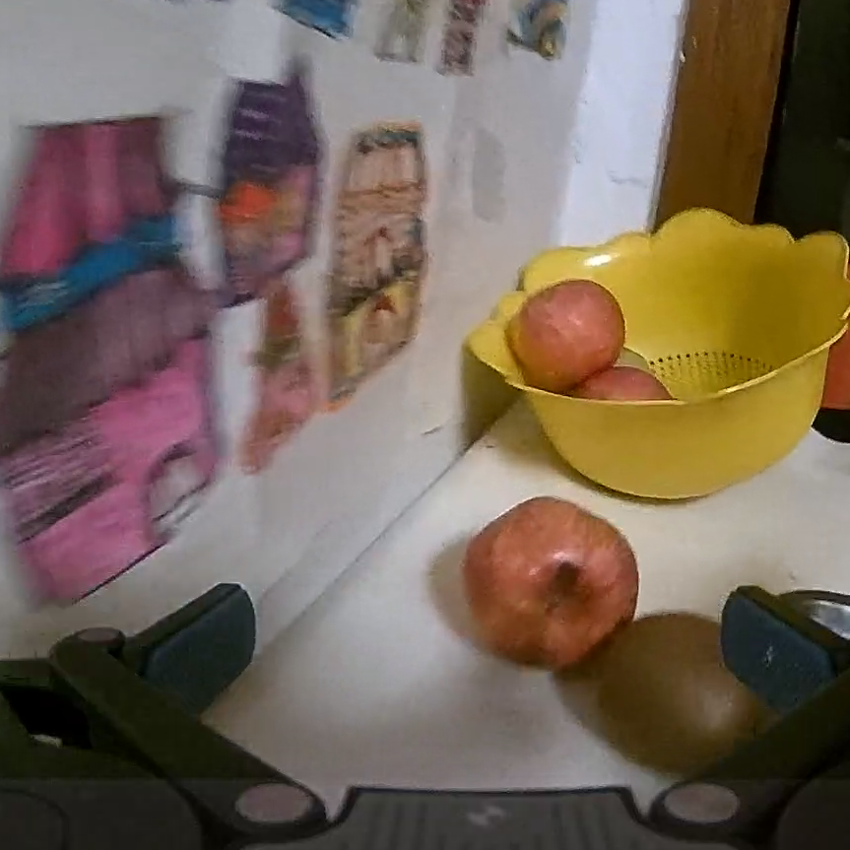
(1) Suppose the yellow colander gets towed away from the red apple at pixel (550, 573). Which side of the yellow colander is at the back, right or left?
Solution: left
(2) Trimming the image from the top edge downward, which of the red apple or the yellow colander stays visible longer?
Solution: the red apple
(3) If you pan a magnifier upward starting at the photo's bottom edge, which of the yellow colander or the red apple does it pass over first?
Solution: the red apple
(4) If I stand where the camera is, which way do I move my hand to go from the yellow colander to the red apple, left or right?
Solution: left
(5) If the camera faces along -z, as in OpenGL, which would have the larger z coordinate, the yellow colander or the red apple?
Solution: the red apple
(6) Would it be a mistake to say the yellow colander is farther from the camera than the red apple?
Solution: no
